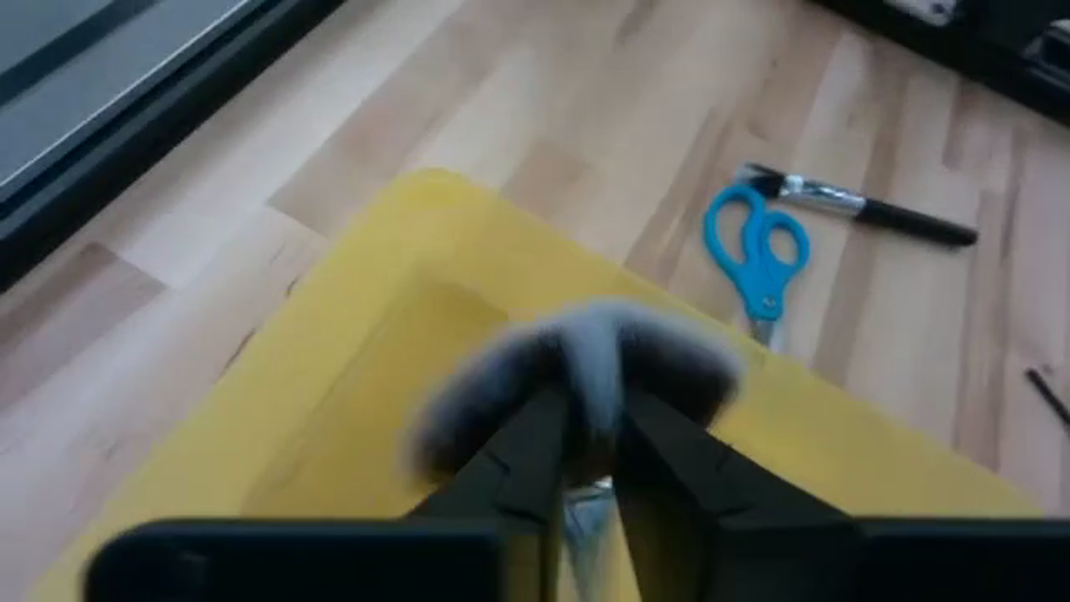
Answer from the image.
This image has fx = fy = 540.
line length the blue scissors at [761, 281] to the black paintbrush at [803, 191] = 0.067 m
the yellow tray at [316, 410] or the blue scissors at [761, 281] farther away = the blue scissors
